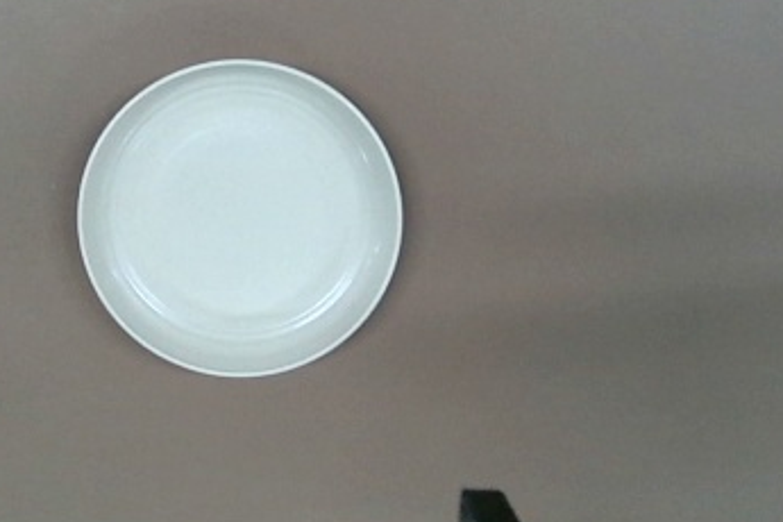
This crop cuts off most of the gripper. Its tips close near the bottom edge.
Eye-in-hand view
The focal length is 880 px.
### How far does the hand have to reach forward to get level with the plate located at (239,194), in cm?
39.6

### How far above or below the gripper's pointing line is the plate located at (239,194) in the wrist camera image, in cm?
1.0 up

